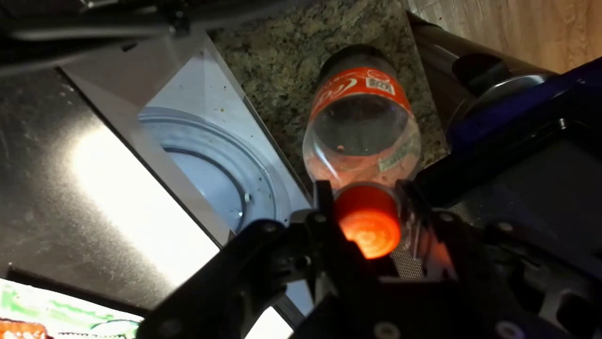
From the viewpoint of this photo, point (381, 119) is 195 millimeters away.
As the crow flies, point (556, 32) to point (297, 205) is 1393 millimeters.
Looking through the camera, point (26, 297) is about 200 millimeters away.
From point (92, 128) to point (447, 73) it is 799 millimeters.
Point (447, 73) appears at a camera distance of 797 millimeters.
distance from point (26, 297) to point (381, 119) is roughly 229 millimeters
Out of point (92, 128) and point (556, 32), the one further from the camera is point (556, 32).
Seen from the camera, point (297, 205) lies at a depth of 470 millimeters.
